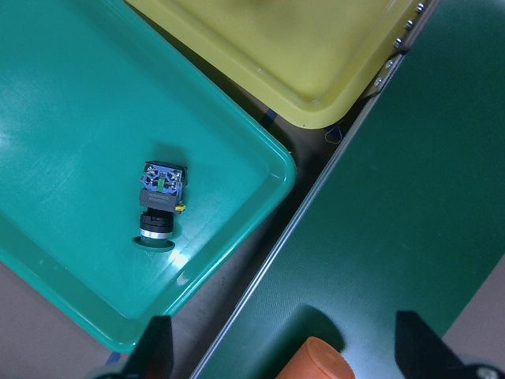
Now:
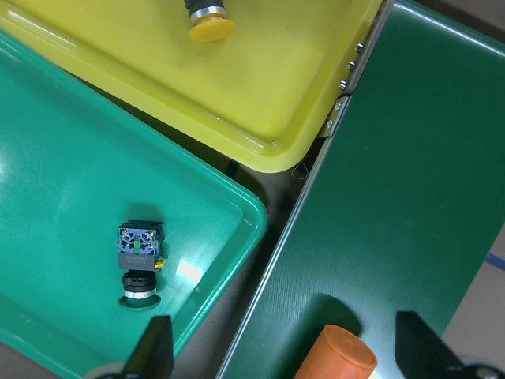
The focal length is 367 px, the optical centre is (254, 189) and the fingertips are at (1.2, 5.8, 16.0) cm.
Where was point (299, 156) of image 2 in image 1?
[336, 117]
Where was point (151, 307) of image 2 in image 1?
[165, 250]
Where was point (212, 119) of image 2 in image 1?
[254, 68]
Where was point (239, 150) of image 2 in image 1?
[278, 100]
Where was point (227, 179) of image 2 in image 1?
[263, 130]
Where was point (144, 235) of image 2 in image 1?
[169, 175]
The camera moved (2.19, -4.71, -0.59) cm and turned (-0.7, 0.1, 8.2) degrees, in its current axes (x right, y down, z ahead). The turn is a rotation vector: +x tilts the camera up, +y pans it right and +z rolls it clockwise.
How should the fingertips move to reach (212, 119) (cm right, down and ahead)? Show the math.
Same point in image 1: (254, 68)
Lens distortion: small
Without the rotation = (254, 68) rotated by (0.7, -0.1, -8.2) degrees = (236, 64)
Shift in y = 64 − 119 = -55 px
Pixels from centre = 64 − 189 = -125 px
Depth = (focal length × move down − pixels from centre × move ahead) / shift = (367 × (-4.71) − (-125) × (-0.59)) / (-55) = (-1728.57 − 73.75) / (-55) = -1802.32 / (-55) = 32.8 cm
Right of the camera = (x − centre x) × depth / focal length = (212 − 254) × 32.8 / 367 = -3.8 cm
Down from the camera = (y − centre y) × depth / focal length = (119 − 189) × 32.8 / 367 = -6.3 cm
From the fingertips = (right, down, depth) − fingertips = (-3.8, -6.3, 32.8) − (1.2, 5.8, 16.0) = (-5.0, -12.1, 16.8) cm
Between the fingers? no
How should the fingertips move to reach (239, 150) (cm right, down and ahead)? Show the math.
Same point in image 1: (278, 100)
Lens distortion: small
Without the rotation = (278, 100) rotated by (0.7, -0.1, -8.2) degrees = (264, 93)
Shift in y = 93 − 150 = -57 px
Pixels from centre = 93 − 189 = -96 px
Depth = (focal length × move down − pixels from centre × move ahead) / shift = (367 × (-4.71) − (-96) × (-0.59)) / (-57) = (-1728.57 − 56.64) / (-57) = -1785.21 / (-57) = 31.3 cm
Right of the camera = (x − centre x) × depth / focal length = (239 − 254) × 31.3 / 367 = -1.3 cm
Down from the camera = (y − centre y) × depth / focal length = (150 − 189) × 31.3 / 367 = -3.3 cm
From the fingertips = (right, down, depth) − fingertips = (-1.3, -3.3, 31.3) − (1.2, 5.8, 16.0) = (-2.5, -9.1, 15.3) cm
Between the fingers? no
